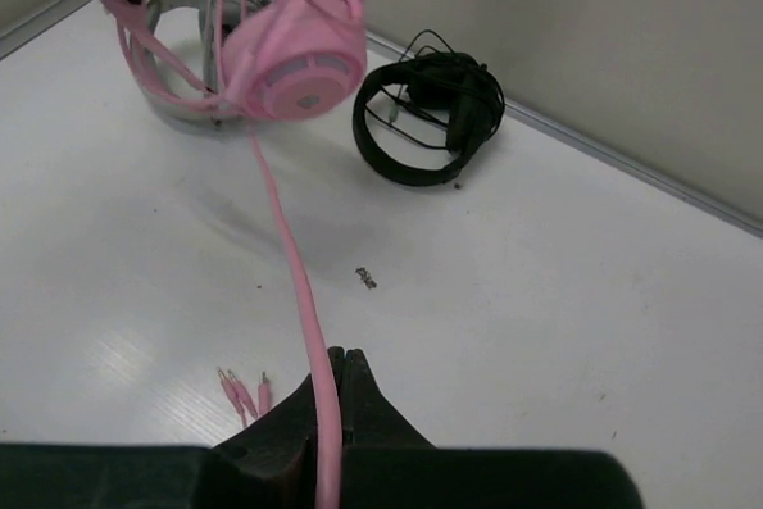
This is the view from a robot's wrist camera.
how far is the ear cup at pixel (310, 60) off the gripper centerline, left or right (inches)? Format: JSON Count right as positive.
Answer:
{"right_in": -1.2}
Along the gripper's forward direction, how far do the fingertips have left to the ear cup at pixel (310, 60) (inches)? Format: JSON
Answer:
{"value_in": 10.1}
